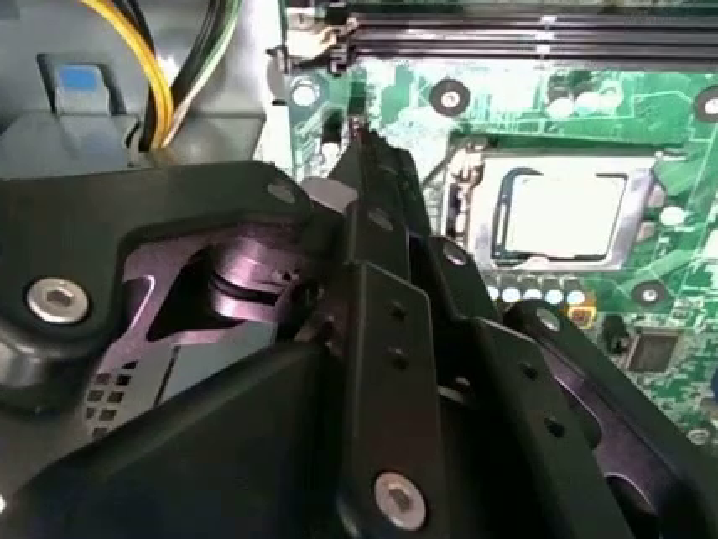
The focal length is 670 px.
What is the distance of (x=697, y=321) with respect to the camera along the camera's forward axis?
25.0cm

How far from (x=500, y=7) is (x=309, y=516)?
151mm

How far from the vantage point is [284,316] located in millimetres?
114

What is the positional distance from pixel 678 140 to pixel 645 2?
1.81 inches

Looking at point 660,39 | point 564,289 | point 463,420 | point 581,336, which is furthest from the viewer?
point 564,289

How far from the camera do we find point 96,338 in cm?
6.9

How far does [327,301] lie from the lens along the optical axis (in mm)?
102

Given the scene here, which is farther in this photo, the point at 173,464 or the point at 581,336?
the point at 581,336

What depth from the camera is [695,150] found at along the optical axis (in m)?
0.202

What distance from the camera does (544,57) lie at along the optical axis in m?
0.180

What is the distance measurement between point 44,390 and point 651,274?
217 mm

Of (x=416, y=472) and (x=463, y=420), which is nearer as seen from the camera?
(x=416, y=472)

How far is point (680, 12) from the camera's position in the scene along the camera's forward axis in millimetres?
172

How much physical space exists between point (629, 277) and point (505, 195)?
61mm

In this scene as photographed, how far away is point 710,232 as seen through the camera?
0.223 m

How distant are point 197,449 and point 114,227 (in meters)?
0.032

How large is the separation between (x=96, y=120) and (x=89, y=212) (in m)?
0.150

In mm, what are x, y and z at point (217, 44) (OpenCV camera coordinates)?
(-40, -63, 181)

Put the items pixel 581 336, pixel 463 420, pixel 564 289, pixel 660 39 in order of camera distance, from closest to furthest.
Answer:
1. pixel 463 420
2. pixel 581 336
3. pixel 660 39
4. pixel 564 289

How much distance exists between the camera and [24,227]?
0.076 meters

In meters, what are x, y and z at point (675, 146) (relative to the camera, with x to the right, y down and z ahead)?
(0.096, -0.037, 0.202)

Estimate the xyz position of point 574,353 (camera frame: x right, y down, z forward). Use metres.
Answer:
(0.037, 0.014, 0.117)

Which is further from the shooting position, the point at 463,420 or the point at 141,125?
the point at 141,125
